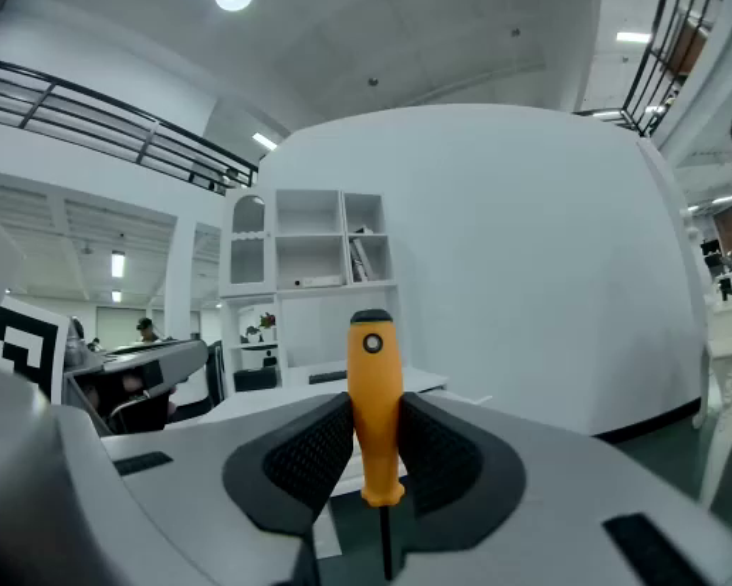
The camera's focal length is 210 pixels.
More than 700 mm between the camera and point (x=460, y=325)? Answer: yes
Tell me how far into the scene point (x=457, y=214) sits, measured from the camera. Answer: Approximately 134.9 cm.
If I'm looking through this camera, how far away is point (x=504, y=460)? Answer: Point (x=504, y=460) sits about 4.5 cm away.
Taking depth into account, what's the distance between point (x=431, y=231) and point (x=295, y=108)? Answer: The distance is about 431.8 cm.
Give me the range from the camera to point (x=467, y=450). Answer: 5.7 cm, roughly.
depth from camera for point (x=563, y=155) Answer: Looks like 97.2 cm.
